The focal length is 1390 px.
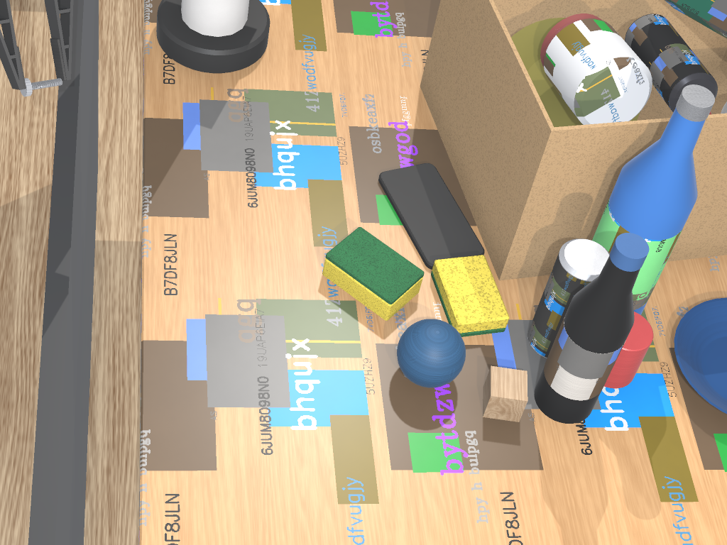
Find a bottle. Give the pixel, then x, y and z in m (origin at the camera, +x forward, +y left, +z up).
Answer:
(591, 336), at (1.252, -0.206, -0.057)

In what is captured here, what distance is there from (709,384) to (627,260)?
27.6cm

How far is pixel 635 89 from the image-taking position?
1.426 metres

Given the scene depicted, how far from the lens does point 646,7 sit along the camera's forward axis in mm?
1629

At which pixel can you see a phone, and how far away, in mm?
[429, 213], 1497 mm

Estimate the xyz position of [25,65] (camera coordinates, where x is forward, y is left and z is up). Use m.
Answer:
(2.712, 0.661, 0.404)

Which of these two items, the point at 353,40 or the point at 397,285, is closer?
the point at 397,285

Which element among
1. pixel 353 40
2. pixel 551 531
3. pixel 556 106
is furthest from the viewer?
pixel 353 40

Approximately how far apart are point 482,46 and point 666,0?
26.7 cm

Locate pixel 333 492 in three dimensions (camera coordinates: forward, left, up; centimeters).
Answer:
(126.6, 2.7, -20.0)

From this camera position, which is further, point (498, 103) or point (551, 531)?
point (498, 103)

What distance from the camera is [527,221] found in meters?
1.393

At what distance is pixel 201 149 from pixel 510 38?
14.43 inches

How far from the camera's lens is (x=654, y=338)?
1.441m

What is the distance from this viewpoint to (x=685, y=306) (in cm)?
147.7

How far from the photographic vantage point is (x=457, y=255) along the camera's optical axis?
146.5cm

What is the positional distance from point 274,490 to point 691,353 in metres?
0.463

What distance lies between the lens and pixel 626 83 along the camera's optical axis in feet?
4.652

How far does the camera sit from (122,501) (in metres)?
2.129
